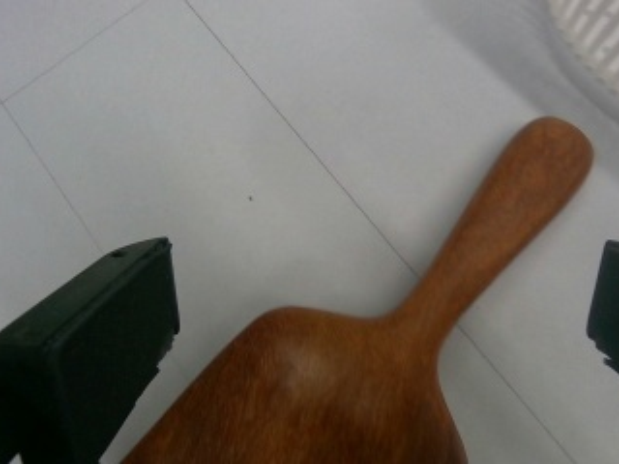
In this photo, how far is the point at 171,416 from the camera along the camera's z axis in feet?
0.404

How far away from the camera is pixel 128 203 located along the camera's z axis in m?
0.180

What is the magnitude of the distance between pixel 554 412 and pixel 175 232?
0.158 metres

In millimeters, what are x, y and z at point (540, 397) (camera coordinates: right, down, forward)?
(83, 59, 144)

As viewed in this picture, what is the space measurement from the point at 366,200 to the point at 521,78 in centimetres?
8.2

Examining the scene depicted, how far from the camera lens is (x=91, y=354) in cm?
6.6

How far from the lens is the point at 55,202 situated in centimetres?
18.4

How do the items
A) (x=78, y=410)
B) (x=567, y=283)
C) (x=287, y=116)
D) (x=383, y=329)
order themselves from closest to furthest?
(x=78, y=410) → (x=383, y=329) → (x=567, y=283) → (x=287, y=116)

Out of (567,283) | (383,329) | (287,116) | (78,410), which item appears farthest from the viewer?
(287,116)

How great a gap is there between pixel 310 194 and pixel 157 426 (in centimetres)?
9.6

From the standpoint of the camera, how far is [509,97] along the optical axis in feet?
0.545

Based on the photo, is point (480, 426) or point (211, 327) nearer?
point (480, 426)

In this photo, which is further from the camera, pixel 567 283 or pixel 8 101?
pixel 8 101

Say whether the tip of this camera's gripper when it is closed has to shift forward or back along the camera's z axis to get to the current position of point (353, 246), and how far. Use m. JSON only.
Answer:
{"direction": "forward", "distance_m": 0.053}

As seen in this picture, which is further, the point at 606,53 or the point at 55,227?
the point at 55,227

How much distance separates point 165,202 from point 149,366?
0.105 m

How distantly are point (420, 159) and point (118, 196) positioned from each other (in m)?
0.125

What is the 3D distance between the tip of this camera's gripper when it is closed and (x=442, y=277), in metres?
0.034

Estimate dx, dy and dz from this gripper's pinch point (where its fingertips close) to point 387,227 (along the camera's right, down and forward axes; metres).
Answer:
(0.013, -0.008, 0.052)

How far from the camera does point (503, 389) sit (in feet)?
0.480

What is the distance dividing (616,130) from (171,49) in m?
0.191

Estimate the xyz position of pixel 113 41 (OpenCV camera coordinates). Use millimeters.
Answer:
(-88, -86, 196)

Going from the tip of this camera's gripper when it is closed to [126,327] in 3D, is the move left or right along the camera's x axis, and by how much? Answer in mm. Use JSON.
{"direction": "left", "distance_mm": 49}

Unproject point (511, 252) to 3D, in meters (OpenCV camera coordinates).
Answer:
(0.067, 0.007, 0.135)

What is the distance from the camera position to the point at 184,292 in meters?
0.170

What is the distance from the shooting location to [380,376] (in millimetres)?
118

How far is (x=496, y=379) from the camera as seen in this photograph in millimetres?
147
